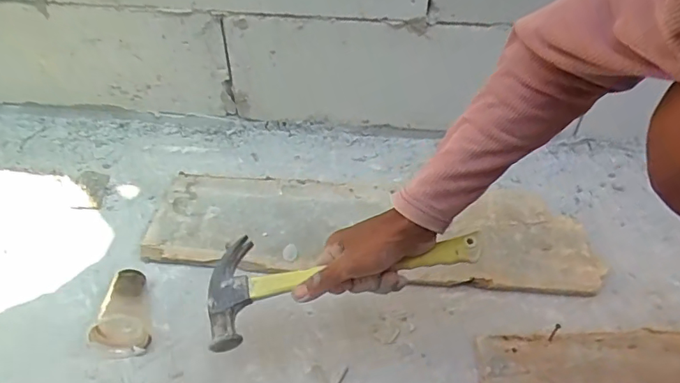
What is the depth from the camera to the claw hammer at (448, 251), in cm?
49.8
